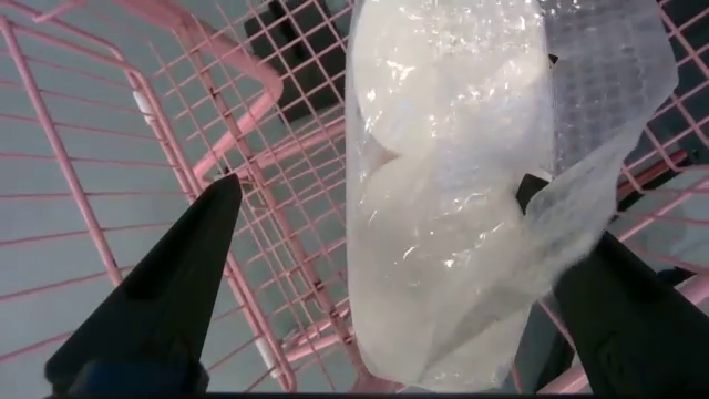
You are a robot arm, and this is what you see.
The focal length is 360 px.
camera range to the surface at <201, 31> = 36 centimeters
